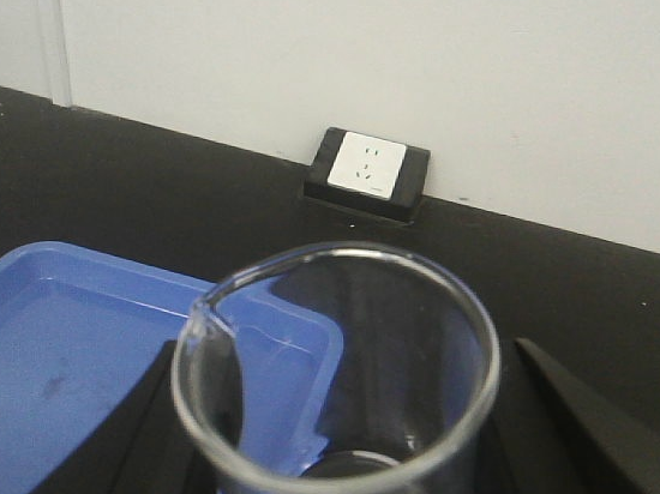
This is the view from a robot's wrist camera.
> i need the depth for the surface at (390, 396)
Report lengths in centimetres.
12.9 cm
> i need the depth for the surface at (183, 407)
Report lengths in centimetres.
9.3 cm
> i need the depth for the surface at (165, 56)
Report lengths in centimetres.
85.5 cm
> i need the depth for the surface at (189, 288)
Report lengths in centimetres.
55.2 cm
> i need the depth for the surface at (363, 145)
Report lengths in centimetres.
79.0 cm
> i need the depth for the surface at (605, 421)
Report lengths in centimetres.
8.3 cm
